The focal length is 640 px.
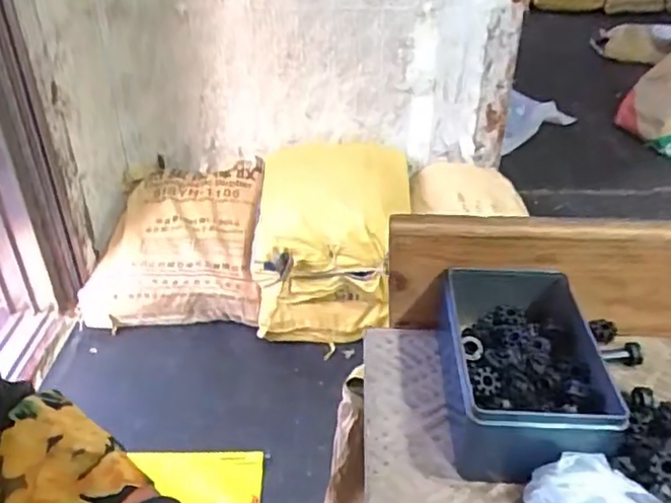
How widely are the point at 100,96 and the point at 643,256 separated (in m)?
1.62

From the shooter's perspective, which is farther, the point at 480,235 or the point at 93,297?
the point at 93,297

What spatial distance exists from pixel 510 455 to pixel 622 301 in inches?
7.13

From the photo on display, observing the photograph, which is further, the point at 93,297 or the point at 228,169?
the point at 228,169

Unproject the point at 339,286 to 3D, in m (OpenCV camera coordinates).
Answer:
(0.009, 0.084, 1.537)

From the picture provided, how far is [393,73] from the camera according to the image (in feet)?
5.73

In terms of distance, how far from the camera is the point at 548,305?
0.49m

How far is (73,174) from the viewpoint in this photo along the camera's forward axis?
60.55 inches

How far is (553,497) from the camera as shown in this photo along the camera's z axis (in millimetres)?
369

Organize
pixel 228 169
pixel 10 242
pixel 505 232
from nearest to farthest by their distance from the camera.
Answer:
pixel 505 232, pixel 10 242, pixel 228 169

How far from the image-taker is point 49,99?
4.601 ft

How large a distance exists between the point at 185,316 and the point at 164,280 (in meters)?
0.11

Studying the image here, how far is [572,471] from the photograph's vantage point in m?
0.37

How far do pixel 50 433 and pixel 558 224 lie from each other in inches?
14.57

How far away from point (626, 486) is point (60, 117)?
1.39 m

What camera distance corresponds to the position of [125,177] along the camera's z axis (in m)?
1.93

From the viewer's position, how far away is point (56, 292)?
1643 mm

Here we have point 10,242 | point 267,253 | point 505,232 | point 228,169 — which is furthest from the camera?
point 228,169

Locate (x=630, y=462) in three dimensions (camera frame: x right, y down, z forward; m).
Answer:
(0.177, 0.127, 0.382)

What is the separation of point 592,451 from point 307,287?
1186mm

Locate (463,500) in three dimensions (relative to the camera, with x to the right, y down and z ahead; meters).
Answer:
(0.079, 0.154, 0.394)

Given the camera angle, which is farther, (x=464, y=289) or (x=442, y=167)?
(x=442, y=167)

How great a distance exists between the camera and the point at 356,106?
181.5 cm
